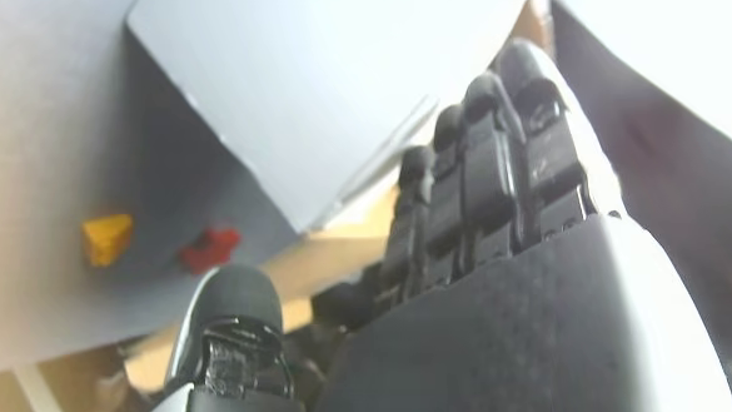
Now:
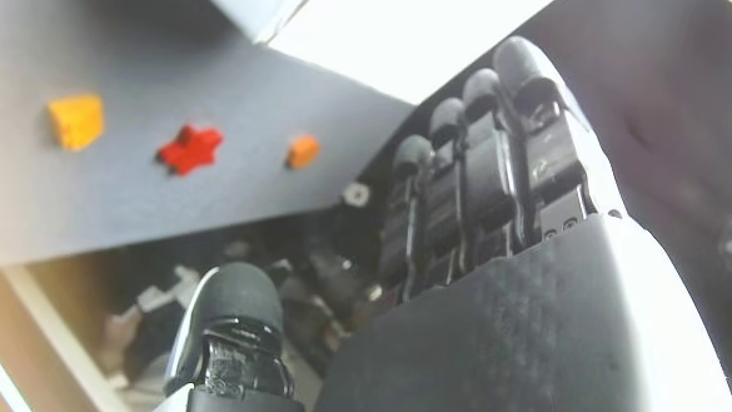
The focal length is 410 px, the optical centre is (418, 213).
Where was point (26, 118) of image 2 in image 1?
[60, 238]
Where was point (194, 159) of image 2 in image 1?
[211, 259]
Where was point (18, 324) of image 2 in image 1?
[13, 410]
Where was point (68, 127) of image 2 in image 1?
[99, 243]
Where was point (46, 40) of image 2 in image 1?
[89, 174]
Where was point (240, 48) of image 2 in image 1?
hidden
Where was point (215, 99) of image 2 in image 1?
[237, 205]
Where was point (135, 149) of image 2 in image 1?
[156, 254]
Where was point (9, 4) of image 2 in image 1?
[60, 149]
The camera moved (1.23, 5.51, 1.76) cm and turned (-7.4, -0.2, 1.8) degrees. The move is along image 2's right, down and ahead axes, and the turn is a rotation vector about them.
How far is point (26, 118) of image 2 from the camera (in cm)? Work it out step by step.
In image 1: (60, 238)
Lens distortion: small
Without the rotation = (60, 238) rotated by (7.4, 0.2, -1.8) degrees = (63, 196)
Disparity in y = 196 - 118 = 78 px
Pixels from centre = 196 - 213 = -17 px
Depth = (focal length · move down - pixels from centre · move ahead) / disparity = (410 · 5.51 - (-17) · 1.76) / 78 = (2259.1 - (-29.92)) / 78 = 2289.02 / 78 = 29.3 cm
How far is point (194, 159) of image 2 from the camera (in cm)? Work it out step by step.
In image 1: (211, 259)
Lens distortion: small
Without the rotation = (211, 259) rotated by (7.4, 0.2, -1.8) degrees = (215, 212)
Disparity in y = 212 - 159 = 53 px
Pixels from centre = 212 - 213 = -1 px
Depth = (focal length · move down - pixels from centre · move ahead) / disparity = (410 · 5.51 - (-1) · 1.76) / 53 = (2259.1 - (-1.76)) / 53 = 2260.86 / 53 = 42.7 cm
